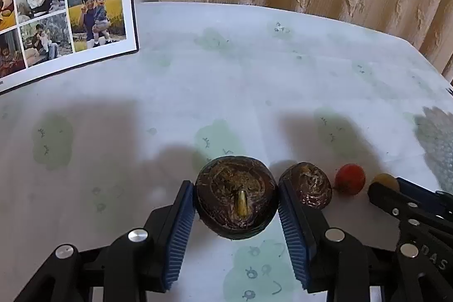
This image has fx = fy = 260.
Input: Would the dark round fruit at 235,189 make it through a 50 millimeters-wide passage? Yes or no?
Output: yes
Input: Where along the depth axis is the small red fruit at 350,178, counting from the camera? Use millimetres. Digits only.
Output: 183
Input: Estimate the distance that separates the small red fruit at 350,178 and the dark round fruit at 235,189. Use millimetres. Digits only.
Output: 121
